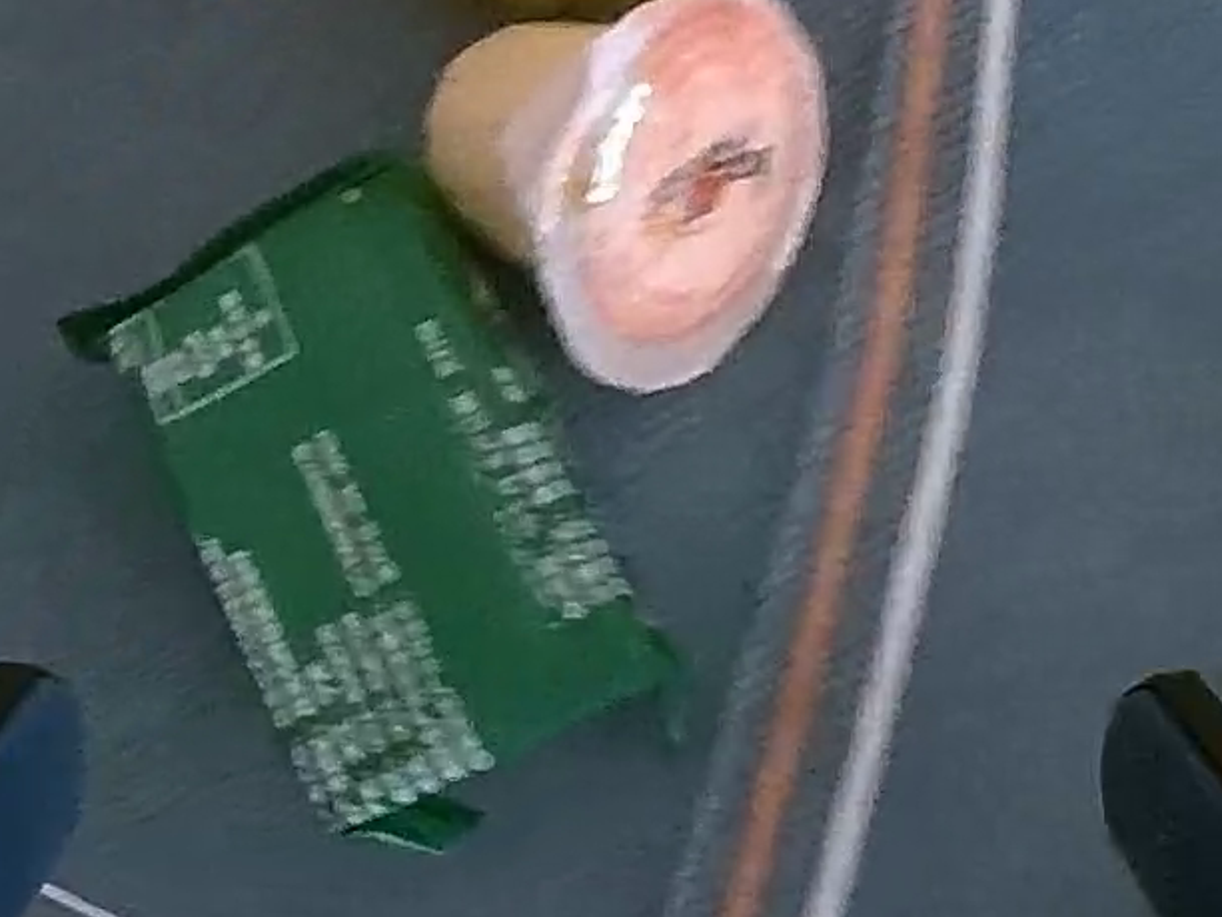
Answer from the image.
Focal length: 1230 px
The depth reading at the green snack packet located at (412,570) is 5.3 inches.
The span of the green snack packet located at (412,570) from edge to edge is 1.7 inches.
